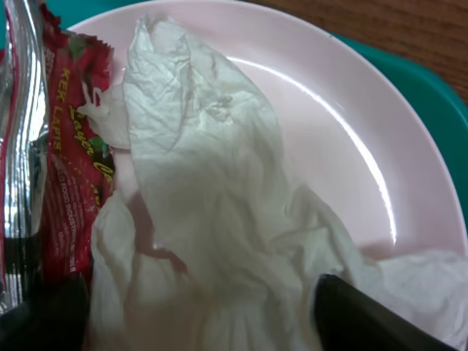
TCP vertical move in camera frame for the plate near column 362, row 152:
up
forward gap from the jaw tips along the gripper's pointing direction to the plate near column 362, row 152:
4.4 centimetres
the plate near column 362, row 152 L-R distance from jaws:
6.3 centimetres to the right
